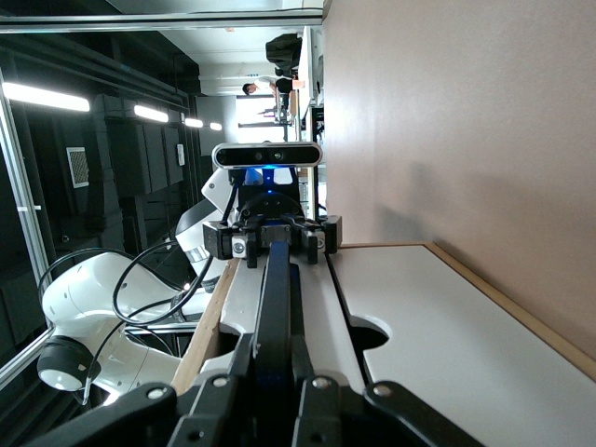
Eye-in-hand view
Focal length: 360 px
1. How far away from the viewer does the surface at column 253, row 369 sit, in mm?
133 mm
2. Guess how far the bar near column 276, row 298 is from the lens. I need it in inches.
6.9 in
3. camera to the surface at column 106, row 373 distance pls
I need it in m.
0.560 m
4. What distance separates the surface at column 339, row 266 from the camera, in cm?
30.5 cm
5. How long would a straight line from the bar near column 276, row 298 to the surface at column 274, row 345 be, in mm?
39 mm
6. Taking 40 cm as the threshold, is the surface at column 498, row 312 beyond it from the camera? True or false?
false
